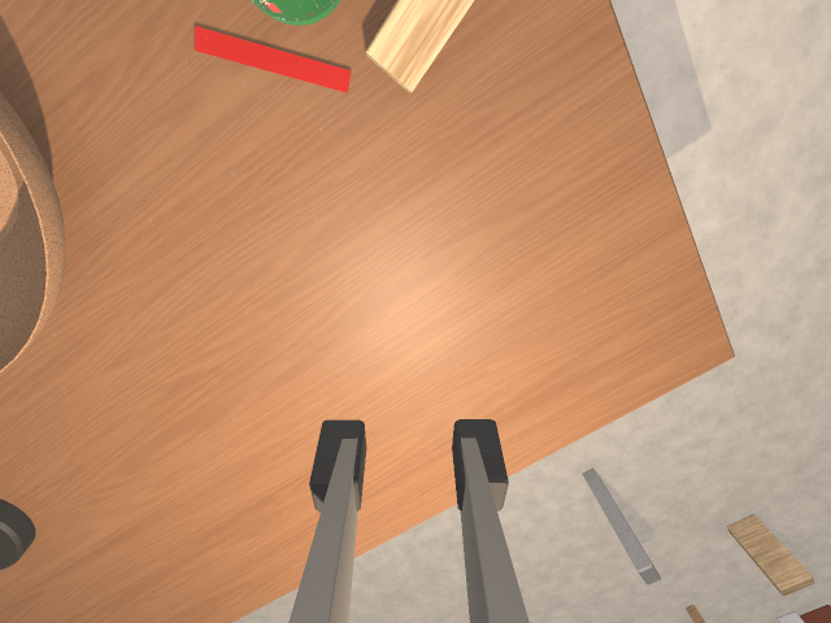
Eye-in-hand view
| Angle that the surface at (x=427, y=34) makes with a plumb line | 90 degrees |
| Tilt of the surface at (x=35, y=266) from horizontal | 40 degrees |
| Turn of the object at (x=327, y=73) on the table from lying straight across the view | 14 degrees |
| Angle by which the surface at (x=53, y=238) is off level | 79 degrees |
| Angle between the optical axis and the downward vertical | 26 degrees |
